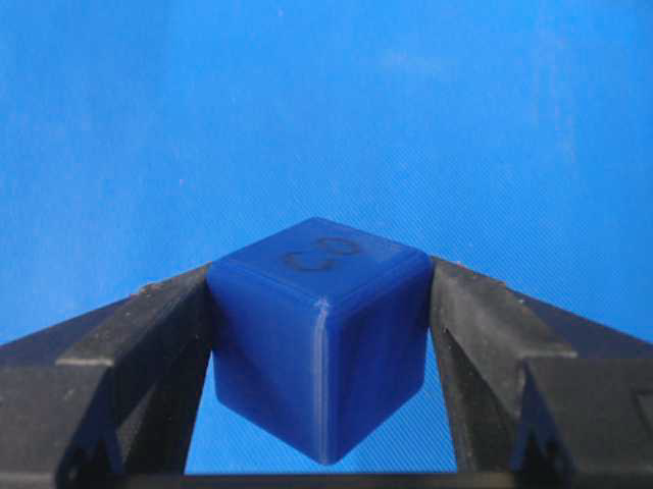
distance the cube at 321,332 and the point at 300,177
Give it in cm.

About 14 cm.

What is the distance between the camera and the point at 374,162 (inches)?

About 10 in.

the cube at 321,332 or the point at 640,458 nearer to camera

The point at 640,458.

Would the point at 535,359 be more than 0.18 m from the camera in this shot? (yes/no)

No.

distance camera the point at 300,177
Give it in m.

About 0.25 m.

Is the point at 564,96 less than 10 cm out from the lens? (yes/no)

No.

